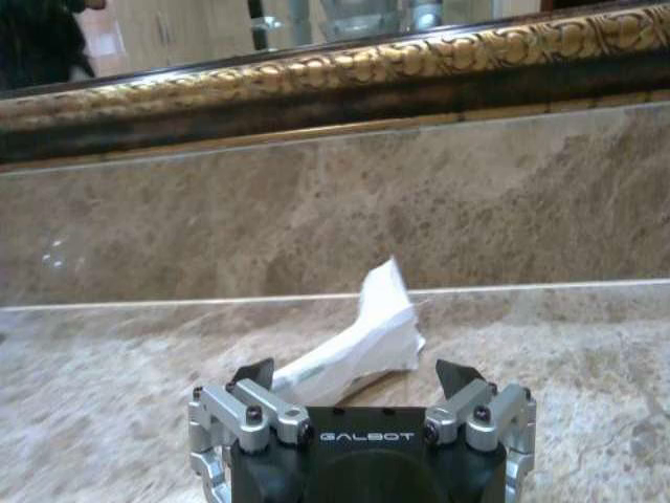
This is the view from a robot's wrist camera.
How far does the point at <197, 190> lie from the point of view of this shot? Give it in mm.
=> 340
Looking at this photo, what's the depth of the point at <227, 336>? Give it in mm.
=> 326
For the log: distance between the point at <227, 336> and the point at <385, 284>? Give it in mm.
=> 156
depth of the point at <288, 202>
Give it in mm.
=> 333
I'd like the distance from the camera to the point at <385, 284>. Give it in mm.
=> 294
